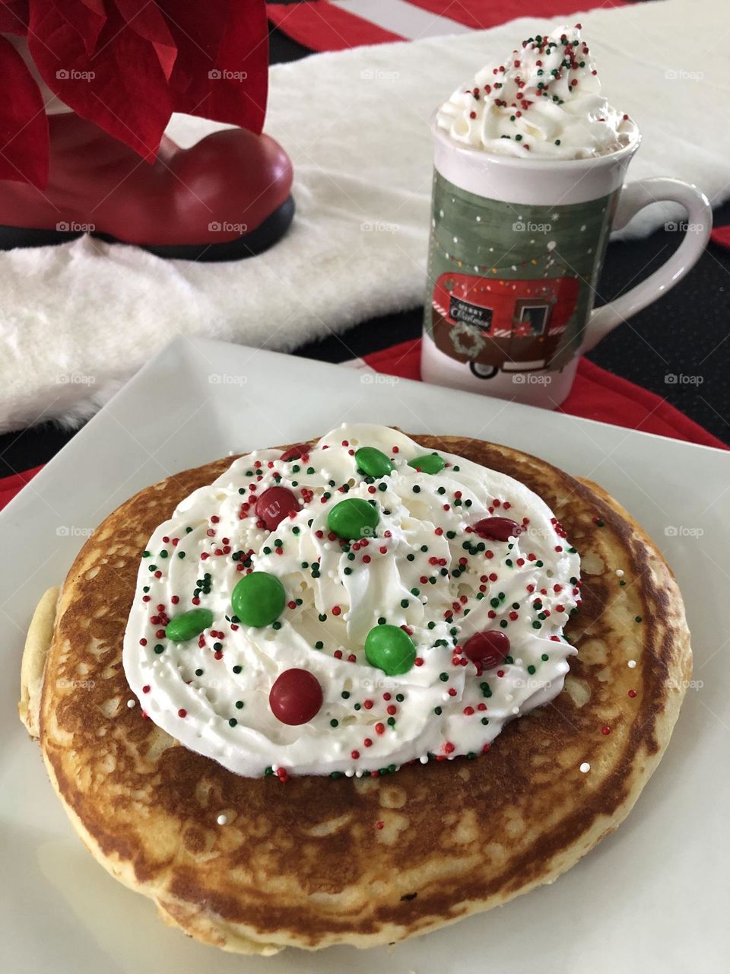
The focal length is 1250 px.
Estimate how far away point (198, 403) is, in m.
0.47
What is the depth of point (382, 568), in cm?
35.7
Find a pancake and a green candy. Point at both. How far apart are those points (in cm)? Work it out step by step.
Pancake: at (360, 821), depth ≈ 33.3 cm
Green candy: at (258, 599), depth ≈ 34.5 cm
Offset across the image ≈ 6.5 cm
Depth offset = 34.5 - 33.3 = 1.2 cm
Total distance = √(offset across the image² + depth offset²) = √(6.5² + 1.2²) = 6.6 cm
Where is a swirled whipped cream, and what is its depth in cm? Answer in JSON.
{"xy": [353, 604], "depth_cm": 35.0}
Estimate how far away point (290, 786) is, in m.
0.34
